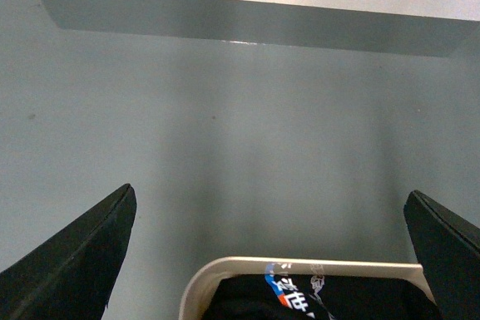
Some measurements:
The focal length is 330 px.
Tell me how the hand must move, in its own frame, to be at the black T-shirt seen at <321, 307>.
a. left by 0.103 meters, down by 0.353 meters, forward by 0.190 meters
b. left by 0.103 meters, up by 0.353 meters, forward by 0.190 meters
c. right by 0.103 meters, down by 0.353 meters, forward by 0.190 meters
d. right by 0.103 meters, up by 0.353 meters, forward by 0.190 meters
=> c
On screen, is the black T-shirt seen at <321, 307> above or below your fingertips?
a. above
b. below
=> b
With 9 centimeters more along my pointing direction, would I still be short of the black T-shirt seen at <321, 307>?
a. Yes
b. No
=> a
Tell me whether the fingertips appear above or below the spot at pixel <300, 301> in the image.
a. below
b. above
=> b
